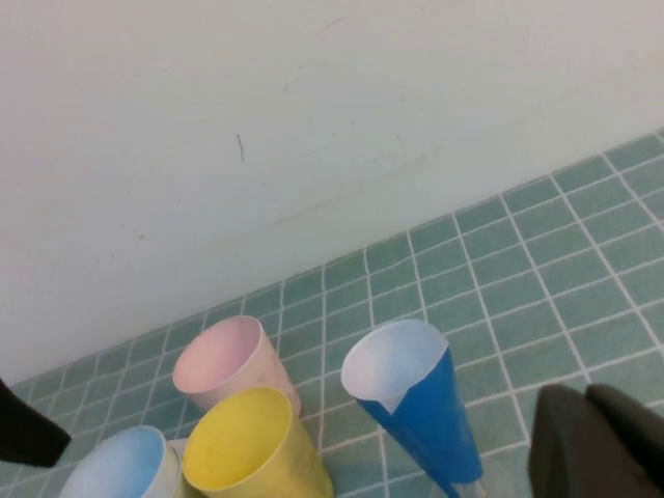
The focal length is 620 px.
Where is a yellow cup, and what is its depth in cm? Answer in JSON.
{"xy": [250, 448], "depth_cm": 39.7}
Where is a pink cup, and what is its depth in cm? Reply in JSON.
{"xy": [231, 358], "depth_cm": 48.0}
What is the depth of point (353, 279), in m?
0.560
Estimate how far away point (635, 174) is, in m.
0.499
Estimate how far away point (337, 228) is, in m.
0.586
